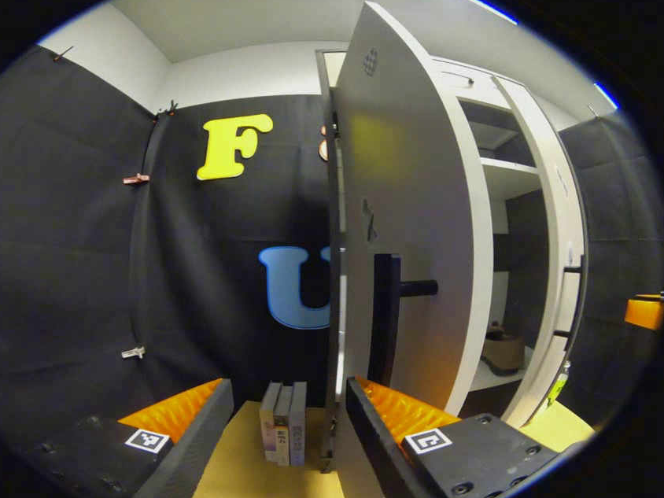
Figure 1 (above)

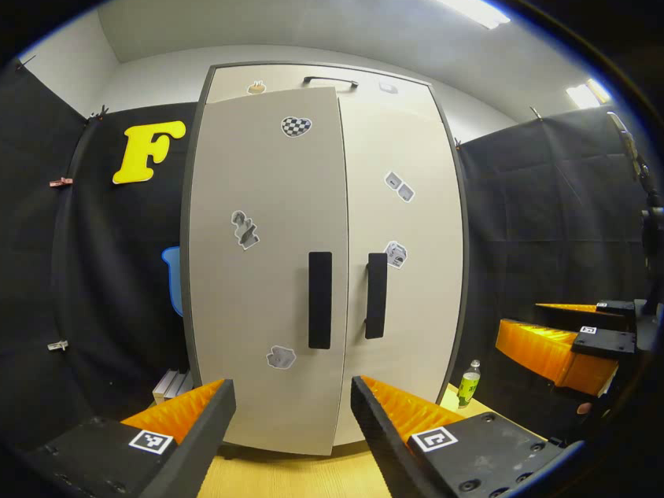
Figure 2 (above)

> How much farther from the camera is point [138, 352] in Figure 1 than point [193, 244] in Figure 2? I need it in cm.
22 cm
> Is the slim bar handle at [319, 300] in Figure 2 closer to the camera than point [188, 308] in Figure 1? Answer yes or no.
yes
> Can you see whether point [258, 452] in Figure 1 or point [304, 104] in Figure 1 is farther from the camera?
point [304, 104] in Figure 1
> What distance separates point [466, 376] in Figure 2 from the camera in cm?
approx. 62 cm
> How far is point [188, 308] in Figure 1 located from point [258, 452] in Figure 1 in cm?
approx. 61 cm
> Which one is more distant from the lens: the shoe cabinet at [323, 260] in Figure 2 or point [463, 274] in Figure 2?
point [463, 274] in Figure 2
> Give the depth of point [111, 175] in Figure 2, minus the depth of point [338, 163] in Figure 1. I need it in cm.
30 cm
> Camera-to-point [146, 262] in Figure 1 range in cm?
approx. 71 cm
